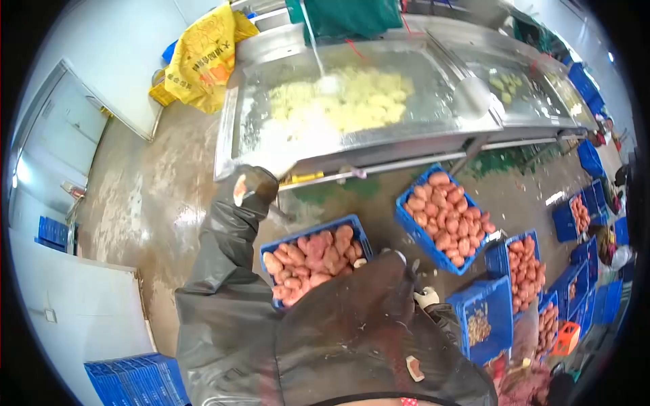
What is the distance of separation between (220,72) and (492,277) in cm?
202.1

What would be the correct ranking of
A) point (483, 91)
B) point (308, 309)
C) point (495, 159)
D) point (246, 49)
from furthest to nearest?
point (495, 159), point (246, 49), point (483, 91), point (308, 309)

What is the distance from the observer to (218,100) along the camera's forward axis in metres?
0.976

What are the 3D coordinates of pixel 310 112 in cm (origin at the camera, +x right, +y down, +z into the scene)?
(-6.9, -37.6, 84.2)

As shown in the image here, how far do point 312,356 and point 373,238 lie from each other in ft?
3.954

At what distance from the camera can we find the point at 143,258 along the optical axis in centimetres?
139.8

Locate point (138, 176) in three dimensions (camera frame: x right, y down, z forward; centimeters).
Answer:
(-253.6, -30.9, 192.1)

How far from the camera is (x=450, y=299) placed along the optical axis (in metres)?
1.064

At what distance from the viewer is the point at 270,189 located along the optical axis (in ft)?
1.253

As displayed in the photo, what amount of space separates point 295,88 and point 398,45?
639 millimetres

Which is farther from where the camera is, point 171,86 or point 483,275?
point 483,275

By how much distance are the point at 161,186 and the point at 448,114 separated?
249.5 centimetres

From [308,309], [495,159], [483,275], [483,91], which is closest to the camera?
[308,309]

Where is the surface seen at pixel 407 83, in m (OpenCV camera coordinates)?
(0.420, -0.599, 0.890)

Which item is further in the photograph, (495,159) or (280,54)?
(495,159)

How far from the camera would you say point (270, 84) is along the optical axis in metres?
0.891

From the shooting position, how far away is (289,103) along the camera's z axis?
85.2cm

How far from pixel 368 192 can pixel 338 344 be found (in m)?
1.203

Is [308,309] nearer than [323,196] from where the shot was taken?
Yes

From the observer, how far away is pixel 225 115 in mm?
773

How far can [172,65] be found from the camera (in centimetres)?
64.6

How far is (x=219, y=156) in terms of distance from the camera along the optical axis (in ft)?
2.290

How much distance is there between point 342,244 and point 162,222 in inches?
71.80
